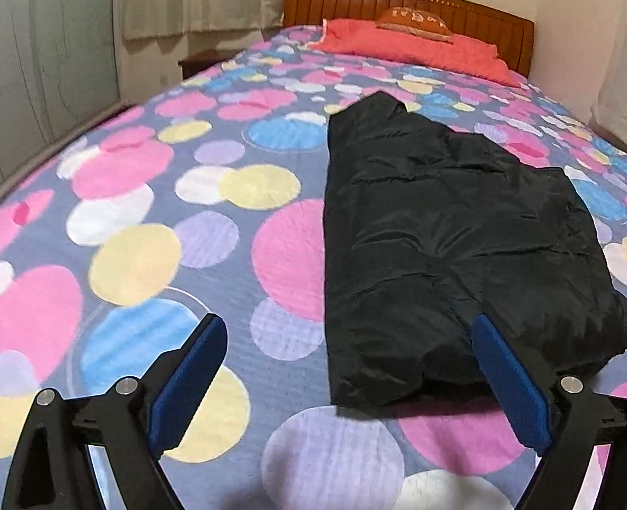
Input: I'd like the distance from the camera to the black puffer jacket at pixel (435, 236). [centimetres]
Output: 20.9
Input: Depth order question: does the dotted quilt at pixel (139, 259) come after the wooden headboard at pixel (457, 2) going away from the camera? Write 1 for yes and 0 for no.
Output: 0
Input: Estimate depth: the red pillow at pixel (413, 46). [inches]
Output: 45.9
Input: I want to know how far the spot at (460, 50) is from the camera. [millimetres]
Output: 1159
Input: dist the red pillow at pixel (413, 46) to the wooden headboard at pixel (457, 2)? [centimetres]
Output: 62.2
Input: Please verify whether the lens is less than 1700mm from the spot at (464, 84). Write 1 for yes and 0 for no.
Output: 1
